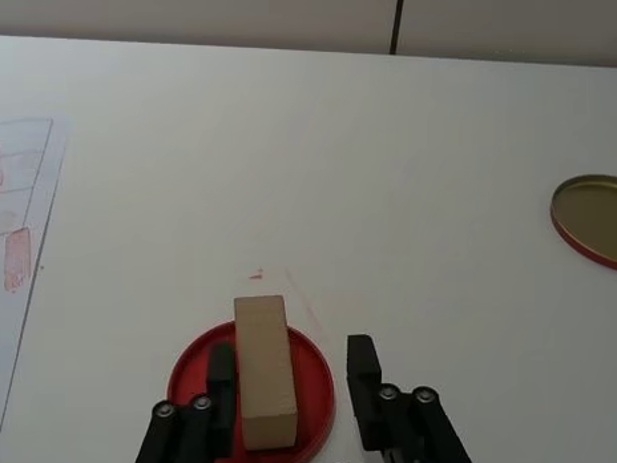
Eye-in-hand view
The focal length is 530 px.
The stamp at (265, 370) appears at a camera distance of 18.1 cm.
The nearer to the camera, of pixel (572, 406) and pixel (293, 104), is pixel (572, 406).
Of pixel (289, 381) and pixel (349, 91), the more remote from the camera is pixel (349, 91).
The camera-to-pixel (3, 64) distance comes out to 35.3 cm.
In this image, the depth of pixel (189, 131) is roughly 31.6 cm.
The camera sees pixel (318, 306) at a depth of 24.5 cm.
